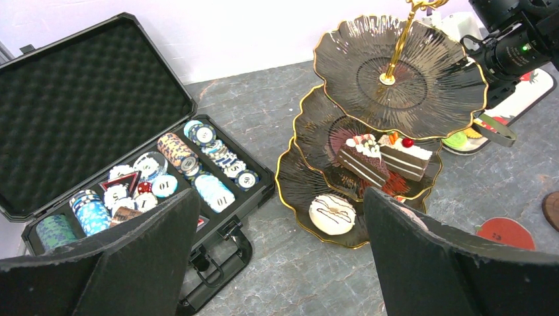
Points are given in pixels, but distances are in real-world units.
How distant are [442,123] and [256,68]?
20.39 inches

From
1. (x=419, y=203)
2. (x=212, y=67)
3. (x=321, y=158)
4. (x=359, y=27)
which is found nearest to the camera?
(x=359, y=27)

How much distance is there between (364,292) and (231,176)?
0.263m

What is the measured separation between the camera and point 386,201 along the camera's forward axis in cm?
11.7

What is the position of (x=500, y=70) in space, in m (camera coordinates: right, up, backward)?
(0.294, 0.116, -0.372)

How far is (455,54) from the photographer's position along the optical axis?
0.979ft

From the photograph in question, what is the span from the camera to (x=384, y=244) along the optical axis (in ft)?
0.382

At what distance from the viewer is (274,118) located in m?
0.597

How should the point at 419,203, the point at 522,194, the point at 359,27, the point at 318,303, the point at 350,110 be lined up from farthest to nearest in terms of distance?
the point at 522,194 > the point at 419,203 > the point at 318,303 > the point at 359,27 > the point at 350,110

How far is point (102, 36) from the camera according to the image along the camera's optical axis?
48.9 cm

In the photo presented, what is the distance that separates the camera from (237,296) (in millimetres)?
404

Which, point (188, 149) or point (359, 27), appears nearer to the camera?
point (359, 27)

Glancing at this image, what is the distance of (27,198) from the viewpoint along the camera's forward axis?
445mm

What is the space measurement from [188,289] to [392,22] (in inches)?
16.94

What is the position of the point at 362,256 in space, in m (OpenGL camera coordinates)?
(0.125, -0.149, -0.427)

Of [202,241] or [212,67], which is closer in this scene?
[202,241]

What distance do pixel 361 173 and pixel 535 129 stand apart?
0.449m

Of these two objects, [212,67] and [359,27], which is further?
[212,67]

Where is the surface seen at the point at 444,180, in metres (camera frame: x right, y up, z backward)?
(0.290, -0.039, -0.496)

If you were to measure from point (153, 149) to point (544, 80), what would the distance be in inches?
32.65

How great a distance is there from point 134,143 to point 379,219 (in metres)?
0.493

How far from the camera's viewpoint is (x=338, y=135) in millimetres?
395

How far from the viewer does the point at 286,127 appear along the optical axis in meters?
0.580
